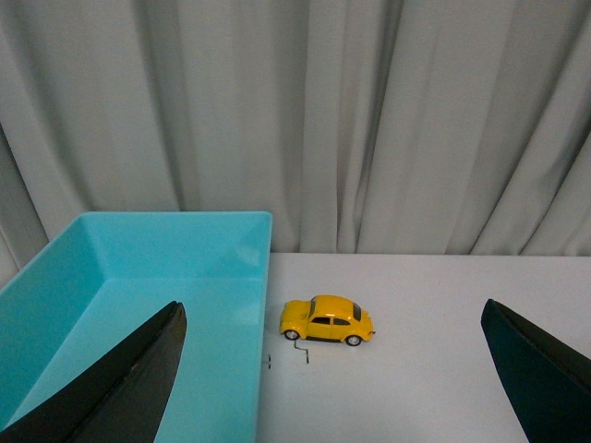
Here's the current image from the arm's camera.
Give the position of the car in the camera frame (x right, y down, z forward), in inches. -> (1.4, 3.8, 15.5)
